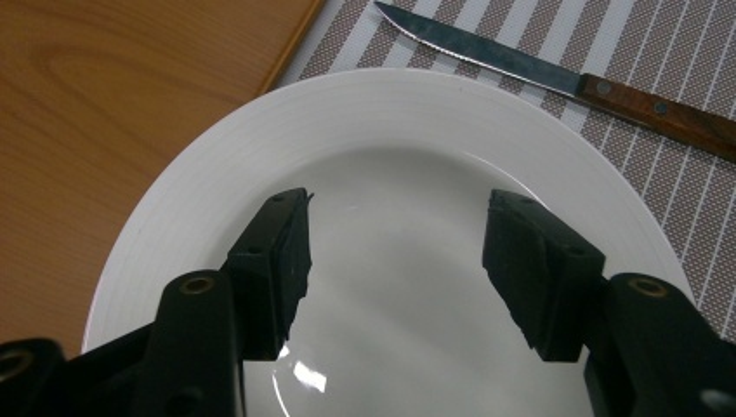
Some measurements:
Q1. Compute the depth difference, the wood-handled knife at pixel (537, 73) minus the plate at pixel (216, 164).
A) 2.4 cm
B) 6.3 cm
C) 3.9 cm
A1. C) 3.9 cm

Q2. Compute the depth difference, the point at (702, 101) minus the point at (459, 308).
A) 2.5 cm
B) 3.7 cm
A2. A) 2.5 cm

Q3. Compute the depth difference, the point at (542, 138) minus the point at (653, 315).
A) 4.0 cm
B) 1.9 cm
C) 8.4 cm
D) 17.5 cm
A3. C) 8.4 cm

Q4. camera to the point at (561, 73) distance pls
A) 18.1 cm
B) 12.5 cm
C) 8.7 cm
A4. A) 18.1 cm

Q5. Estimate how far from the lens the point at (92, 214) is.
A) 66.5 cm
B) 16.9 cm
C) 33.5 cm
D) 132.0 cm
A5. B) 16.9 cm

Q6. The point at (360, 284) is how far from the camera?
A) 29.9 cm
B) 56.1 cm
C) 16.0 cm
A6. C) 16.0 cm

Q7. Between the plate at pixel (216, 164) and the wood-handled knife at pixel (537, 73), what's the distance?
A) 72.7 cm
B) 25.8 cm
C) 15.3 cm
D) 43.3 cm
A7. C) 15.3 cm

